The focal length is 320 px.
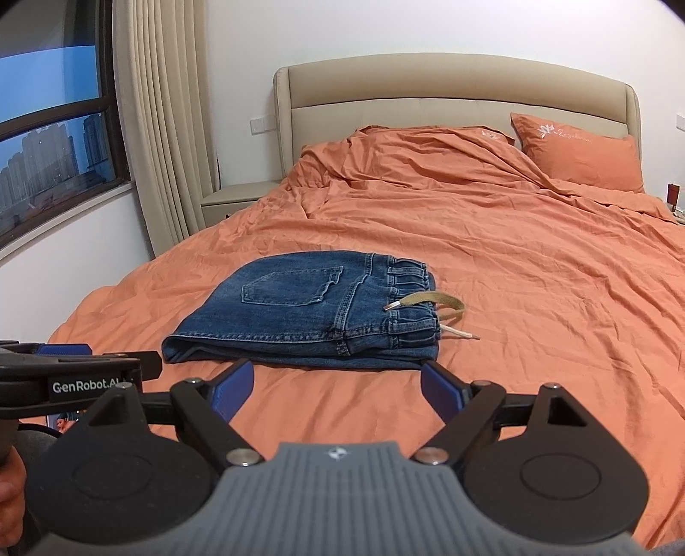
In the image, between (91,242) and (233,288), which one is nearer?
(233,288)

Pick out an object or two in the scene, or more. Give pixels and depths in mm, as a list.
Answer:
- drawstring [434,297]: 412 mm

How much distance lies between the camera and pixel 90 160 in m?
1.12

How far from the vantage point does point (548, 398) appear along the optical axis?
0.08m

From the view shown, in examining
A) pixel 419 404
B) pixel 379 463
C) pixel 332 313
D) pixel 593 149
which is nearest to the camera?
pixel 379 463

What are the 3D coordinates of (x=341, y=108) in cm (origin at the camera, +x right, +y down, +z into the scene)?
(0.2, -85.4, 134.7)

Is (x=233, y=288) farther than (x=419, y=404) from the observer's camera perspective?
Yes

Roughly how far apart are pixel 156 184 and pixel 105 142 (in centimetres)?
45.5

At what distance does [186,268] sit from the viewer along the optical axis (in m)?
0.60

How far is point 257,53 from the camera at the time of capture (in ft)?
4.45

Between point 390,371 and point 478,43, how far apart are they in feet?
5.12

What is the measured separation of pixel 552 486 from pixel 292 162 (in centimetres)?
164.4

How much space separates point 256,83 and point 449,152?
3.766 feet

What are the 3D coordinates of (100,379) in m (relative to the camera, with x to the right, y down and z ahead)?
(-0.115, 0.044, 0.117)

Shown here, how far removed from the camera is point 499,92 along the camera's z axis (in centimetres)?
112.5

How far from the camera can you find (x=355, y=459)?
0.06m

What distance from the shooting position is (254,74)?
142.6cm

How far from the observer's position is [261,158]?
5.516ft
